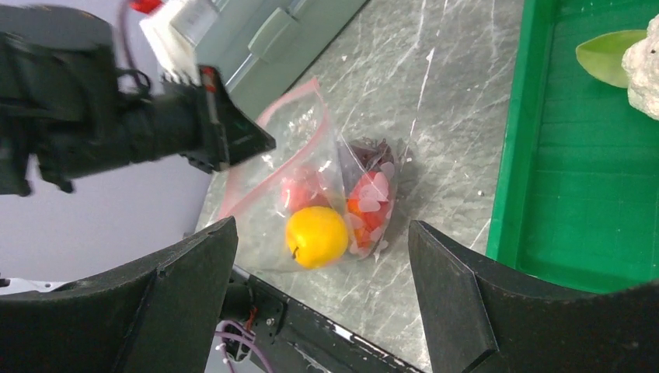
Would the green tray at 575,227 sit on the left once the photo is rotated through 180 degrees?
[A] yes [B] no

[A]

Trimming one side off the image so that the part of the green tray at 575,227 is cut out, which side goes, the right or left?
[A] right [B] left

[A]

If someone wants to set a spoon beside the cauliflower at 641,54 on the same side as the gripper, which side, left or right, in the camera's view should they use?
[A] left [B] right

[A]

